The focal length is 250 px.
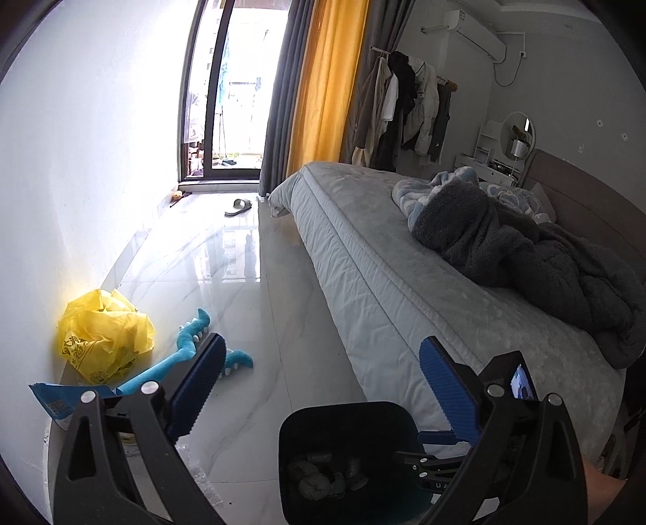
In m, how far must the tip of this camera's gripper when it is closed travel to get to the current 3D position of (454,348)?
0.261

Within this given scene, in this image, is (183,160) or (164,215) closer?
(164,215)

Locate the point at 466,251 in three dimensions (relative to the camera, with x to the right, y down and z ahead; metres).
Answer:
(0.287, -0.031, 0.429)

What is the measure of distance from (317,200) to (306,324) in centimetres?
44.6

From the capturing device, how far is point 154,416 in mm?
56

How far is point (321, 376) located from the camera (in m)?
0.694

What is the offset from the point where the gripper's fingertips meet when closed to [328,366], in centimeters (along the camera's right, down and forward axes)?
(2.2, 27.2, 59.9)

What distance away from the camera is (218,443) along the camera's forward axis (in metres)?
0.464

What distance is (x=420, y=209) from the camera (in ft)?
1.552

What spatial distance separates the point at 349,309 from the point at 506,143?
106.60 inches

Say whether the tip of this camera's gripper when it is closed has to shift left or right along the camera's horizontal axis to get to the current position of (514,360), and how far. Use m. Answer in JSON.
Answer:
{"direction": "right", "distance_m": 0.164}

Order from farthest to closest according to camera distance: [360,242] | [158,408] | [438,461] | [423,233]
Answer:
[360,242], [423,233], [438,461], [158,408]

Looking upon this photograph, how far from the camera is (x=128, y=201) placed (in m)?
0.927

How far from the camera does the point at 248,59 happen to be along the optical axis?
145.3cm

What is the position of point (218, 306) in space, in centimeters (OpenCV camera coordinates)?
(-38.2, 14.4, 86.3)

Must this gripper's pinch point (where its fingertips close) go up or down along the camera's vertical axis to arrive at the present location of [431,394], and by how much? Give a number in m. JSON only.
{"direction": "down", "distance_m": 0.149}

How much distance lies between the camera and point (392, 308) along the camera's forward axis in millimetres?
417

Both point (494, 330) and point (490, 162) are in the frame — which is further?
point (490, 162)

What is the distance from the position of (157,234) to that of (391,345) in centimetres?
138.7

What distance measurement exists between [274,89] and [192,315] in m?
1.547

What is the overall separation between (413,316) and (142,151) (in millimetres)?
1486

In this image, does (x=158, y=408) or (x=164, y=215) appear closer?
(x=158, y=408)

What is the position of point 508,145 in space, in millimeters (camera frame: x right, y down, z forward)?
(1993, -1300, 1831)

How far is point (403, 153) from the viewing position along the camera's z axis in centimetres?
205.7

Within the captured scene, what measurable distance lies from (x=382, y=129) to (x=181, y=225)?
1.524m

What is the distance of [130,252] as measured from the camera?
955 mm

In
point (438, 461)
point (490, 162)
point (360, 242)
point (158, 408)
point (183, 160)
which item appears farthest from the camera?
point (490, 162)
